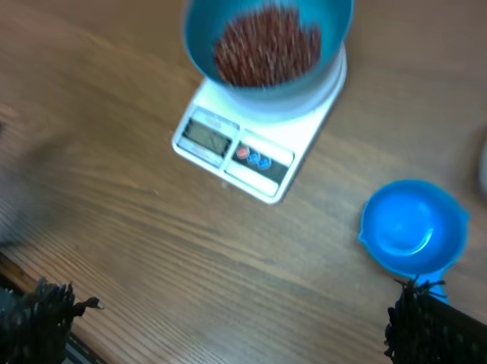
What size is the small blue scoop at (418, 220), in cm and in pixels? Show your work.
Actual size ≈ 8.8 cm
Opposite edges: (387, 268), (440, 188)
Size in the image = √((440 - 387)² + (268 - 188)²) = 96 px
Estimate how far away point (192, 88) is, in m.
0.444
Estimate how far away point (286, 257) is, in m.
0.371
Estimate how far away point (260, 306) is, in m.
0.367
